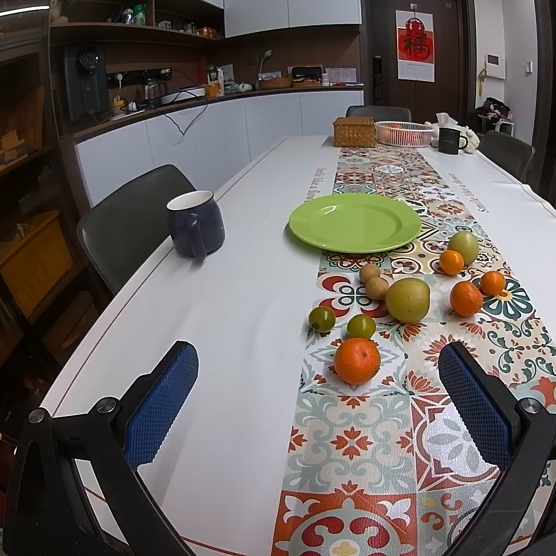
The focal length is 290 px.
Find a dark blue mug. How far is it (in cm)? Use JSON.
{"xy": [196, 224], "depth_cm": 38.9}
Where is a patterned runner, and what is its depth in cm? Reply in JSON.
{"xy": [386, 473], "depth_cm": 17.4}
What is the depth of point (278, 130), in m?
2.060
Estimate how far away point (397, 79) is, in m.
2.124
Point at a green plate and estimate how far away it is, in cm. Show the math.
Pixel: (338, 222)
Edge pixels: (289, 223), (420, 223)
Size in pixels = 420 - 289 = 131 px
Physical size ≈ 21.8 cm
Distance from the camera = focal length * physical size / size in pixels = 290 * 21.8 / 131 = 48.3 cm
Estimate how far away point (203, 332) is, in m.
0.309
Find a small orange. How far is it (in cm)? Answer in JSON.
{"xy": [357, 357], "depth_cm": 23.5}
